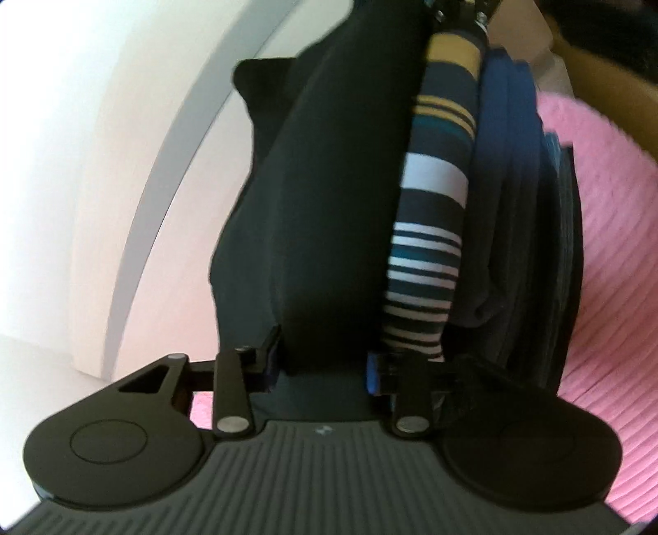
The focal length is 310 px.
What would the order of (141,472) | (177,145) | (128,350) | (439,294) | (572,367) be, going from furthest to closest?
(128,350) > (177,145) > (572,367) > (439,294) > (141,472)

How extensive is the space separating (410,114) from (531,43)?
388mm

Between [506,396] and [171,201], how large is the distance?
0.431 m

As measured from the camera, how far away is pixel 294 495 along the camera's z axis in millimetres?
44

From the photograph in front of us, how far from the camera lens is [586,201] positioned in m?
0.254

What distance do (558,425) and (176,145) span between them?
417 mm

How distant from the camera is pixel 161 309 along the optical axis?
0.531 metres

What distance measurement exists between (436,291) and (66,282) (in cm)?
63.4

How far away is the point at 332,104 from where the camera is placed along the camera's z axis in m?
0.131

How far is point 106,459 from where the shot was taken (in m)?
0.042

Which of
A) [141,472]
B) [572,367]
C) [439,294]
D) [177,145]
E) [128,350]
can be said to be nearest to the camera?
[141,472]

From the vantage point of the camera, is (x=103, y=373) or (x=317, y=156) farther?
(x=103, y=373)

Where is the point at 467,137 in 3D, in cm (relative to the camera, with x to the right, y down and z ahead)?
(7.4, -6.9, 13.8)

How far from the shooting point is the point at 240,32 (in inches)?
9.83

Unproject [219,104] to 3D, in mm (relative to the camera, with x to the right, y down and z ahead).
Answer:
(-125, -190, 306)

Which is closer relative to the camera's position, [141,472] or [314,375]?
[141,472]

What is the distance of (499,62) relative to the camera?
0.528 feet

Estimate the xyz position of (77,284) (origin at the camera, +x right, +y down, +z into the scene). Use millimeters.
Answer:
(-478, 30, 445)

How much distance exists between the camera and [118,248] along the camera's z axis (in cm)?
41.4

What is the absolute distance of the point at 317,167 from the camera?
5.22 inches

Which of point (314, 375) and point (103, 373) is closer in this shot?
point (314, 375)

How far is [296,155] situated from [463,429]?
0.424ft

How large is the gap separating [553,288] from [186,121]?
424 mm
